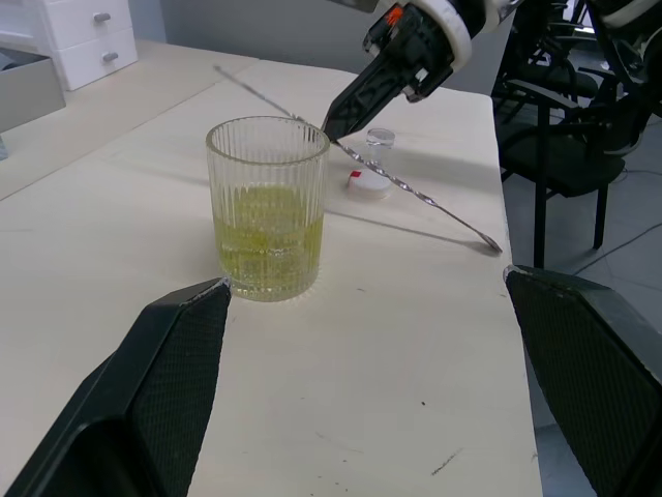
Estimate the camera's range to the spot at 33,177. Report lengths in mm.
About 361 mm from the camera.
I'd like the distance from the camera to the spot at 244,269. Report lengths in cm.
The depth is 25.2 cm.
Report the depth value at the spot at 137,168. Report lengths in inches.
I'd estimate 15.5 in.
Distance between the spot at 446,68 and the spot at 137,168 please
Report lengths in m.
I get 0.297 m.
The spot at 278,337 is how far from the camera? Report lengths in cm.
Maybe 24.4 cm.
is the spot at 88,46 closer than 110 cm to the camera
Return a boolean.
true
